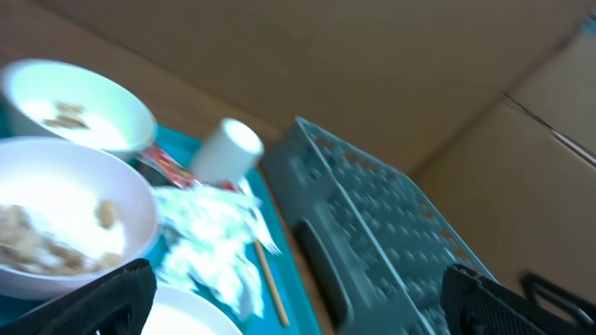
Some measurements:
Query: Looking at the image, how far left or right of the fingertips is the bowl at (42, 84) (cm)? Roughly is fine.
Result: 24 centimeters to the left
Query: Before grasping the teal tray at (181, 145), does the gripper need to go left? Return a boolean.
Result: true
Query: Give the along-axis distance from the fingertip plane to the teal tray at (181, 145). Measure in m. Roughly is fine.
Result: approximately 0.31 meters
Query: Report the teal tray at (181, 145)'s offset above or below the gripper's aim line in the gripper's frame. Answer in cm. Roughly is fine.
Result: 8 centimeters down
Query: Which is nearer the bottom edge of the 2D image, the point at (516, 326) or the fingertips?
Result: the point at (516, 326)
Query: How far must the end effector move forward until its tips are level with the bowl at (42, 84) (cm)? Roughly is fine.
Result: approximately 22 centimeters
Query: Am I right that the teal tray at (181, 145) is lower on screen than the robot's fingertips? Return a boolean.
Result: false
